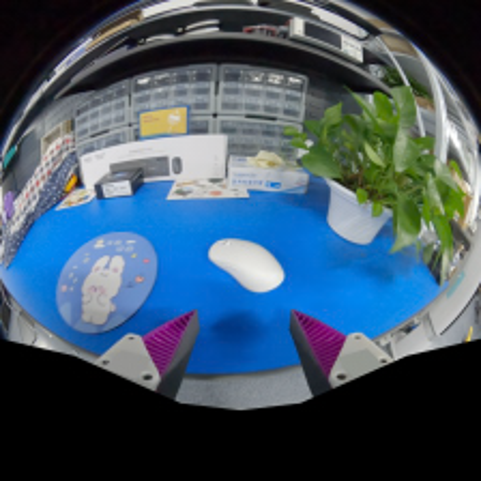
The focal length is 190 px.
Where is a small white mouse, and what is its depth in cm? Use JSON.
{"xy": [252, 267], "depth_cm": 24.9}
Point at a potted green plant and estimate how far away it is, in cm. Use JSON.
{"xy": [372, 166], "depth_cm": 24.6}
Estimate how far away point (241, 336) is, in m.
0.198
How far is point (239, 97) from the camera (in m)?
0.445
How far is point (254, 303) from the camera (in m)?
0.235
